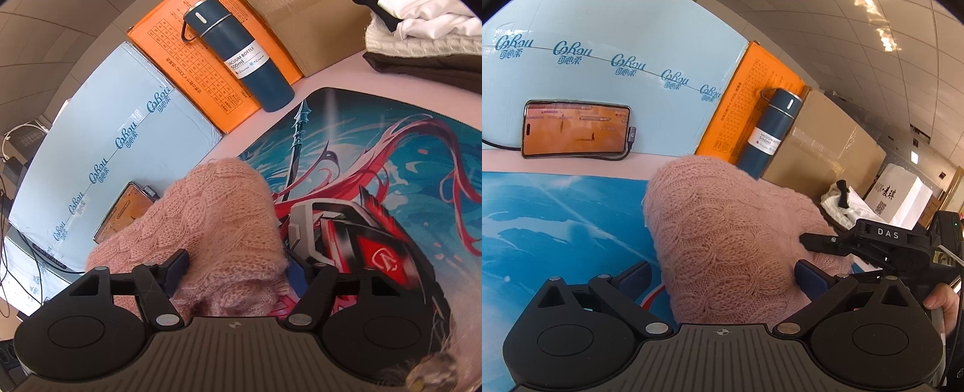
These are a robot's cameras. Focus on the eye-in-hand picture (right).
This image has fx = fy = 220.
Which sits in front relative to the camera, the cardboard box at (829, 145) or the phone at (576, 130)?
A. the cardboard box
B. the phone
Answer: B
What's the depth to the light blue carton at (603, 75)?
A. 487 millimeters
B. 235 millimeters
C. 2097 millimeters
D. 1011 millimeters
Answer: B
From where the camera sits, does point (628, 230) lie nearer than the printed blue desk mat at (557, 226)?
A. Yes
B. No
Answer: B
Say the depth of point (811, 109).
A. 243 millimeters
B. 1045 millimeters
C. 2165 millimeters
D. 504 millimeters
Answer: D
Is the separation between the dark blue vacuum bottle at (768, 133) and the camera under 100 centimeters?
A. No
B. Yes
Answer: B
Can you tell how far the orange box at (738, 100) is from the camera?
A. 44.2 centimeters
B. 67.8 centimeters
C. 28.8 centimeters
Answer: A
